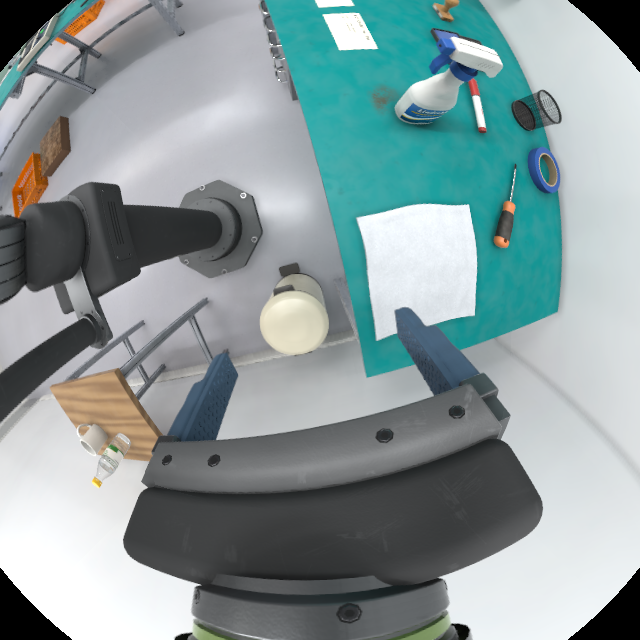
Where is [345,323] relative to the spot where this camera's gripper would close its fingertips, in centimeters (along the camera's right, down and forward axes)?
(13.8, 0.2, 111.2)

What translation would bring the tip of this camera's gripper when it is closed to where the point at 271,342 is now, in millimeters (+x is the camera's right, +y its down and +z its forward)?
(-171, 66, 722)

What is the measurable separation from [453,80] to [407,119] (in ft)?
0.442

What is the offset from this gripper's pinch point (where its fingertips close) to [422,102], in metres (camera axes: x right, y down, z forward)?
(0.156, -0.335, 0.080)

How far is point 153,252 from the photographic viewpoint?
1.601 ft

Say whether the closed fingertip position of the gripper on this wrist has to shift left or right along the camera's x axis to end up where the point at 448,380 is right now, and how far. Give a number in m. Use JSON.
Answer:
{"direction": "right", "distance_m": 0.055}

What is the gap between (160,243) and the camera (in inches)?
19.76

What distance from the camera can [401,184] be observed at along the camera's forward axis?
0.360 m

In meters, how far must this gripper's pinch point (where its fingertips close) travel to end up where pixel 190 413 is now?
0.083

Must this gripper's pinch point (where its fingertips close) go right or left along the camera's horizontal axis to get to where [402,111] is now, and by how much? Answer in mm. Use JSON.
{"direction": "right", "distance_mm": 142}

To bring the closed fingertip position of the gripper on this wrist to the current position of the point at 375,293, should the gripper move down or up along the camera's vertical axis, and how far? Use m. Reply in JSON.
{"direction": "up", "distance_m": 0.063}

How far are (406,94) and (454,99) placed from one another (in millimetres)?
75

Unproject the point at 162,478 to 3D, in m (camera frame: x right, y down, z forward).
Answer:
(-0.050, 0.051, 0.055)

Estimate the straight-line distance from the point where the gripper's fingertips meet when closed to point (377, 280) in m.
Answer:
0.298

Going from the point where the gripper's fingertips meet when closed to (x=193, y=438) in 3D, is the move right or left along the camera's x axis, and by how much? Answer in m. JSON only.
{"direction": "left", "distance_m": 0.052}

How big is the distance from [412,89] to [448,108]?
0.215 ft

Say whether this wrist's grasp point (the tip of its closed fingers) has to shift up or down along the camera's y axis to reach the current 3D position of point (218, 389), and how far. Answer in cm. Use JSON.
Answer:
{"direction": "down", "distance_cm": 2.4}

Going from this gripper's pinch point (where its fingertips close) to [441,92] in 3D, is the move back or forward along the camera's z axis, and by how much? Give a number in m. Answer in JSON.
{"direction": "forward", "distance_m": 0.047}

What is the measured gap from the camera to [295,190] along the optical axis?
101.2cm

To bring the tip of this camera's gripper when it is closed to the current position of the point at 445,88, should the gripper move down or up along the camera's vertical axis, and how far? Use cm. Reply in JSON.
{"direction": "up", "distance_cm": 32.9}
